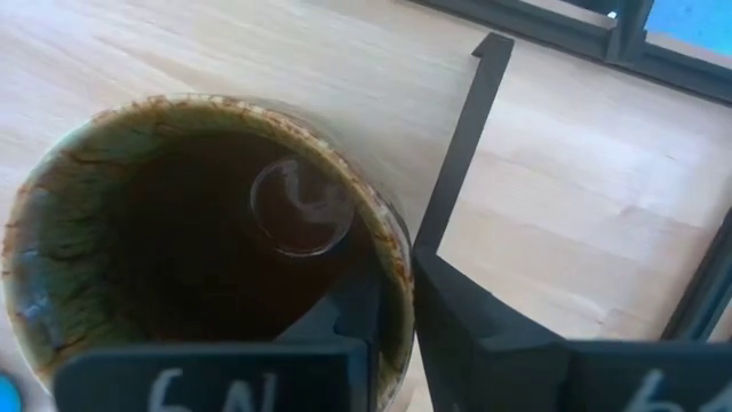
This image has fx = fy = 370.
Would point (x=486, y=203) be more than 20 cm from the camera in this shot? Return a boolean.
true
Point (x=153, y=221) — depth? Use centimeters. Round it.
12 cm
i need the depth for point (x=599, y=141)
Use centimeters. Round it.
33 cm
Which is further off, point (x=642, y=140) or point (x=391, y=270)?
point (x=642, y=140)
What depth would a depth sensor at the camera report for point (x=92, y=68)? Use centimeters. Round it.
21 cm
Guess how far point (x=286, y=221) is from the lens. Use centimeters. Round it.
18 cm
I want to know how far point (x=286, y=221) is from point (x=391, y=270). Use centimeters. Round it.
10 cm
